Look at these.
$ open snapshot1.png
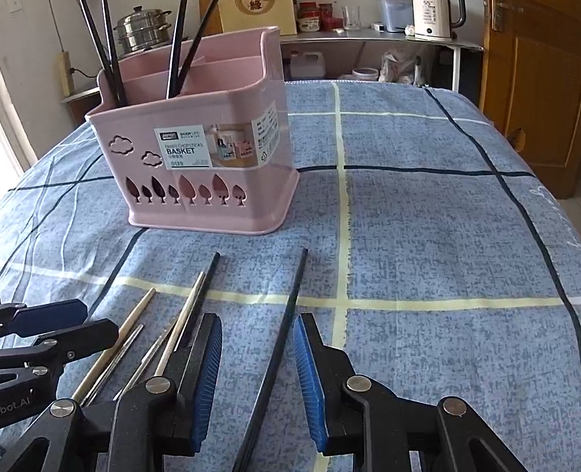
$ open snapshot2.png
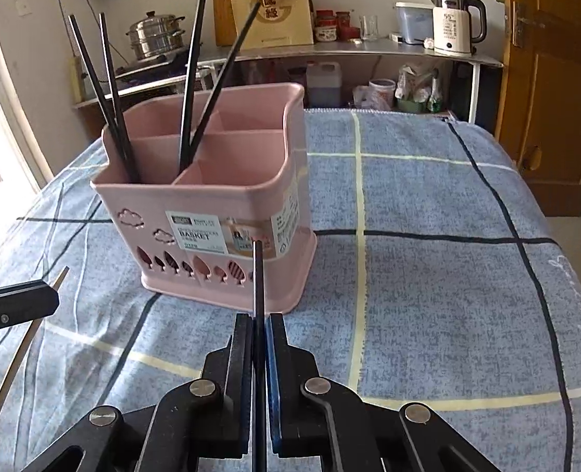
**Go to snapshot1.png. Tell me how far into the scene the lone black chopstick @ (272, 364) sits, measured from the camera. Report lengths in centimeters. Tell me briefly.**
Roughly 15.7 cm.

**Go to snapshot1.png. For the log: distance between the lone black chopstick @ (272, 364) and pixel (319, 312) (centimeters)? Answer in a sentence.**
It's about 4.1 cm.

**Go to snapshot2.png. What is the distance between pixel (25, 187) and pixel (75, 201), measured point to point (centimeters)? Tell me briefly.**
Somewhere around 125.5 cm.

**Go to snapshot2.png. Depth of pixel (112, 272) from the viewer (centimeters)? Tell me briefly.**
Approximately 28.0 cm.

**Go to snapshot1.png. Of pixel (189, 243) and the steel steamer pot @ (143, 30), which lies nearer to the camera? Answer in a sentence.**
The closer one is pixel (189, 243).

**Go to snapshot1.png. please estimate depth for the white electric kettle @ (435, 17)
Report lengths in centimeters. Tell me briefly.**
Estimated at 85.8 cm.

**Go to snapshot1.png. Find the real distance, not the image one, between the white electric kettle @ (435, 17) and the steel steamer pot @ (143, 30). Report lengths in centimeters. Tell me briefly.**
~118.8 cm

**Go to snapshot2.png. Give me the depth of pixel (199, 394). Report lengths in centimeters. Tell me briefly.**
About 7.1 cm.

